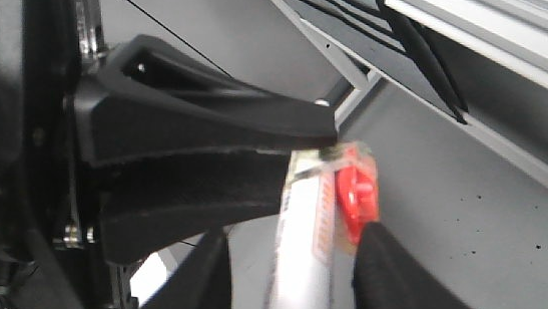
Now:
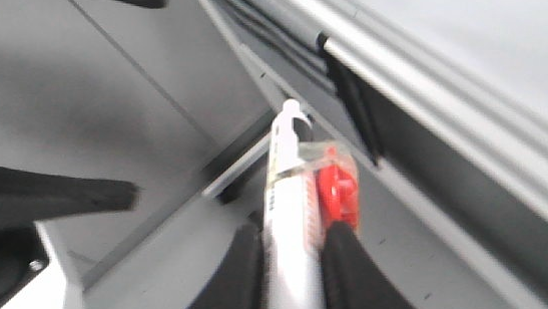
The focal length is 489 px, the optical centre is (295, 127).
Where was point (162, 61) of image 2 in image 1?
[228, 49]
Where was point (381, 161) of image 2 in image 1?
[464, 116]
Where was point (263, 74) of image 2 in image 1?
[328, 44]
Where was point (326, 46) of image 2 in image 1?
[387, 3]
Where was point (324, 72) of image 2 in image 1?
[388, 32]
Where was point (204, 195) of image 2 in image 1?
hidden
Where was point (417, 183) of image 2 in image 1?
[510, 133]
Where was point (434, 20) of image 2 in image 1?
out of view
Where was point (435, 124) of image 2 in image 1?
[522, 70]
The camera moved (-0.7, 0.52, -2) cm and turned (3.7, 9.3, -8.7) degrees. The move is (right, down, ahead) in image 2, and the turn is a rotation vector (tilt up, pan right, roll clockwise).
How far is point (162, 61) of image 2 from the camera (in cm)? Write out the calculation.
In image 1: (228, 49)
Lens distortion: small
With the camera's turn undone = (228, 49) rotated by (-3.7, -9.3, 8.7) degrees = (157, 63)
Disparity in x = 157 - 162 = -5 px, too small to triangulate
Estimated depth ≈ 101.1 cm
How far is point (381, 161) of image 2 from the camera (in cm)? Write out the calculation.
In image 1: (464, 116)
Lens distortion: small
With the camera's turn undone = (464, 116) rotated by (-3.7, -9.3, 8.7) degrees = (377, 166)
Disparity in y = 166 - 161 = 5 px, too small to triangulate
Estimated depth ≈ 71.3 cm
